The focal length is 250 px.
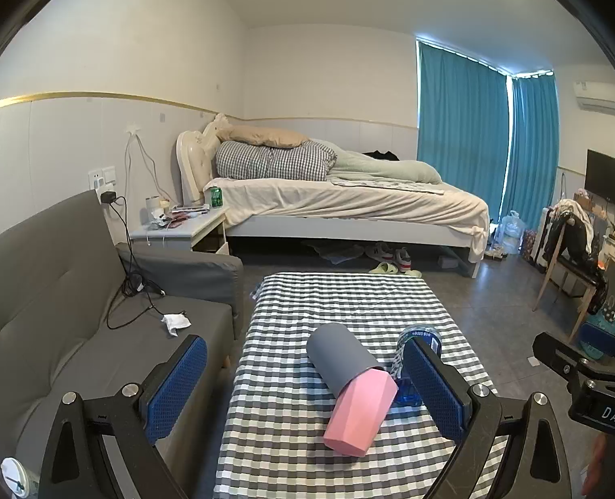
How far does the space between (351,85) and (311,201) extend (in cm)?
199.5

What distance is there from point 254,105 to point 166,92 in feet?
5.325

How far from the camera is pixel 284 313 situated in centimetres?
45.3

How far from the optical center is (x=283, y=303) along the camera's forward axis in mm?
483

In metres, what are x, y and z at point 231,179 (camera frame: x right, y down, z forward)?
(-0.521, -0.487, 1.607)

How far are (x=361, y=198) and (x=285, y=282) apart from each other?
3.510 feet

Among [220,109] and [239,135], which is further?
[220,109]

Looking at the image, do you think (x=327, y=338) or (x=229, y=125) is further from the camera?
(x=229, y=125)

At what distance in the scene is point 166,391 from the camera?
0.215ft

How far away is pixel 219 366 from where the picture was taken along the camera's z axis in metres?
0.674

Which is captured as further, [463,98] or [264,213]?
[463,98]

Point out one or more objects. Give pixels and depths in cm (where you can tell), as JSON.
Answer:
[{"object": "grey sofa", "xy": [72, 299]}, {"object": "checkered table", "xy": [298, 468], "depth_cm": 19.0}]

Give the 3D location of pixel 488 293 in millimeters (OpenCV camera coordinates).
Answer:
(1292, 287, 1411)

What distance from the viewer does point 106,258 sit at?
2.340 ft

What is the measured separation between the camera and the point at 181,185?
1500mm

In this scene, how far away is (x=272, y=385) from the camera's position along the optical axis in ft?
0.989

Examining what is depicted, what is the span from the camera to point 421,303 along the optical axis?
494mm

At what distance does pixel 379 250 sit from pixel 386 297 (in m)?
1.350
